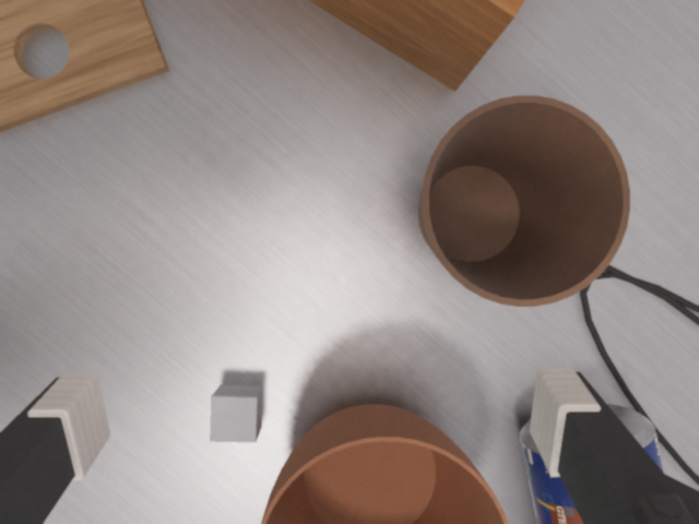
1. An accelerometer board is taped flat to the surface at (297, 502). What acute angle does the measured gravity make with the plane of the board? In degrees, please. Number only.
19
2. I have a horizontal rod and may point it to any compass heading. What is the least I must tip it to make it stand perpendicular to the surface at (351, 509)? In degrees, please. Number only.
90
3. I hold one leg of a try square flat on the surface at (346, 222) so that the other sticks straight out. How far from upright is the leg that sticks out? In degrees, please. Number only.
0
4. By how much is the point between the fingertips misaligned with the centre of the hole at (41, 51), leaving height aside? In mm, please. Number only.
212
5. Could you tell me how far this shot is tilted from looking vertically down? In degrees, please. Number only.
3
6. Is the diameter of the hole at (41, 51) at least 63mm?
no
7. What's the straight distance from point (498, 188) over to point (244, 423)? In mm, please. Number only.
192
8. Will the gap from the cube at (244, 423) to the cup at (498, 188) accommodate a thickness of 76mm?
yes
